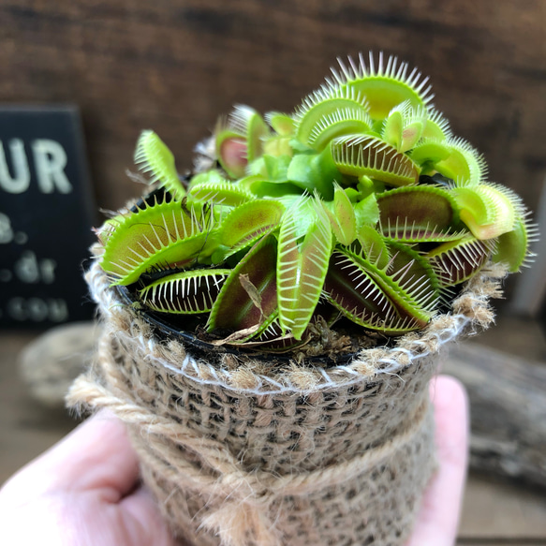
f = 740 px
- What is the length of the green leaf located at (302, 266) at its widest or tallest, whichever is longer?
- It comes to about 25 millimeters.
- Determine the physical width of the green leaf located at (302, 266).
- Probably around 9 millimeters.
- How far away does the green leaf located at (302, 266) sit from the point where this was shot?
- I'd say 135 millimeters.
